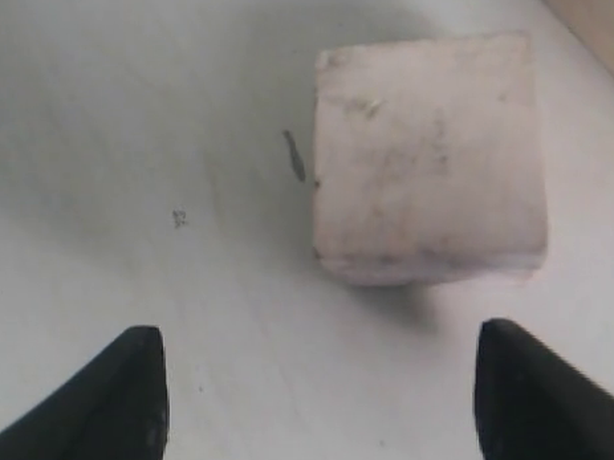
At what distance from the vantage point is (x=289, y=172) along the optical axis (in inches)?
6.21

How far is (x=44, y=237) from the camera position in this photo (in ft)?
0.547

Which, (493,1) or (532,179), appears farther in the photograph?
(493,1)

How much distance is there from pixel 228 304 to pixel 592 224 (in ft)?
0.271

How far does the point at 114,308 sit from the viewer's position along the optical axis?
6.26 inches

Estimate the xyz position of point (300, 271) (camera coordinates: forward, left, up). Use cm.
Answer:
(15.2, 0.2, -0.9)

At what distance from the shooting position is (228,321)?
6.02 inches

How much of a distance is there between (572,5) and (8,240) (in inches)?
5.78

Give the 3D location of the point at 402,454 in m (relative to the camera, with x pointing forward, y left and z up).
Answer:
(0.140, -0.020, -0.046)

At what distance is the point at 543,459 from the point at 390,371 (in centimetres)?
5.4

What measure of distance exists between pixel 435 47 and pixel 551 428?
0.214 feet

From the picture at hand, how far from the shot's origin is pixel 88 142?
0.559 ft

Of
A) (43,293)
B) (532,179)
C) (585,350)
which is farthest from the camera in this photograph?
(43,293)

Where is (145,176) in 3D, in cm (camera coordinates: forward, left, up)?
(16.5, 4.1, 1.3)

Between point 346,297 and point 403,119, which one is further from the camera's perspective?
point 346,297

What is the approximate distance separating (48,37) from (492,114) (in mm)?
129

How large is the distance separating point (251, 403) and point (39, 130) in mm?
91

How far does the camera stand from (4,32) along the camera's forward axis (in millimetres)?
183

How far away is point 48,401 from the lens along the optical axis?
0.092 metres

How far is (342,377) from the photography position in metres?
0.145

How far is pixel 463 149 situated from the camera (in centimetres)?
11.0

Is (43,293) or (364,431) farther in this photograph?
(43,293)

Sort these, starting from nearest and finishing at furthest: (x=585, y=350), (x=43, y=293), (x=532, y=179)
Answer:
1. (x=532, y=179)
2. (x=585, y=350)
3. (x=43, y=293)
